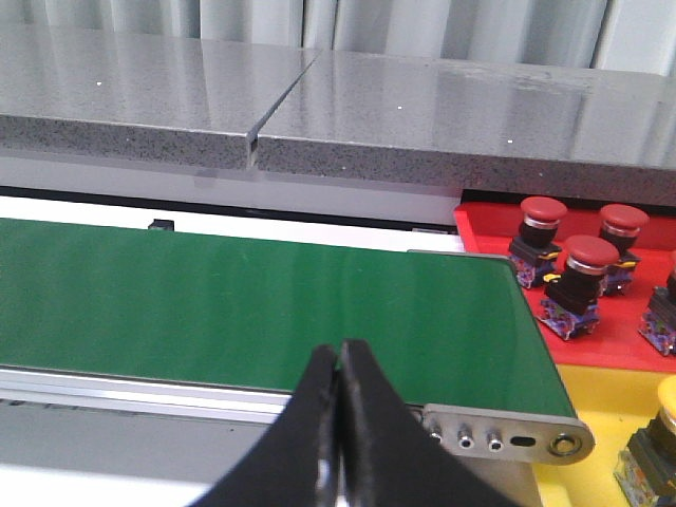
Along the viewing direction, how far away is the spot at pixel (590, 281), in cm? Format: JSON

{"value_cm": 38.3}

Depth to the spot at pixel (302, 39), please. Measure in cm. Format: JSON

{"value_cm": 113.5}

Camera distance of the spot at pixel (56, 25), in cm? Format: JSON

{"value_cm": 111.5}

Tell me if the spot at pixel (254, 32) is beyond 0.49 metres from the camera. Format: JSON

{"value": true}

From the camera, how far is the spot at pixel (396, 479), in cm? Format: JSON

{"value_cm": 6.5}

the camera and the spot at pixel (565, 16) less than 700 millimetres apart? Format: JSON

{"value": false}

